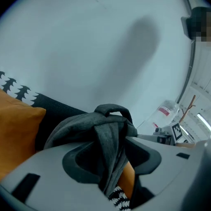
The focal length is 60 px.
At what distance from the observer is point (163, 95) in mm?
622

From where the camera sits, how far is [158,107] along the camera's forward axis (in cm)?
73.2

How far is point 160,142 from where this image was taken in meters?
0.138

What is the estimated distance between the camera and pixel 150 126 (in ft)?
2.331

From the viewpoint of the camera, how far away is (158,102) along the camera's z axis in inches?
25.88

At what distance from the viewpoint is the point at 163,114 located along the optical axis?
632 mm

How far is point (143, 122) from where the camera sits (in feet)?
2.577

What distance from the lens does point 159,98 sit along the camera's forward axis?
620 mm

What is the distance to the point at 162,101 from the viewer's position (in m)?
0.687
